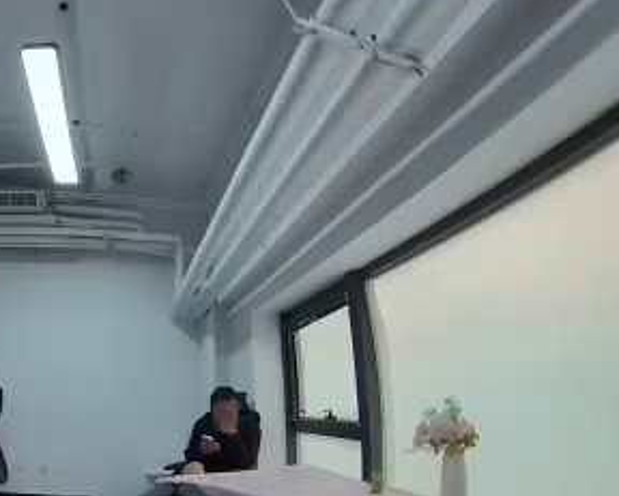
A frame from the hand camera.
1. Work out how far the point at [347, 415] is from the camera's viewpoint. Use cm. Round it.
Roughly 196 cm from the viewpoint.
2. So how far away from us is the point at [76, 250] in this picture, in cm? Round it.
I'd say 309 cm.
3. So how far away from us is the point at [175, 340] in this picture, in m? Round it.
Around 3.20 m.
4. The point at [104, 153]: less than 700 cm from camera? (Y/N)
Y
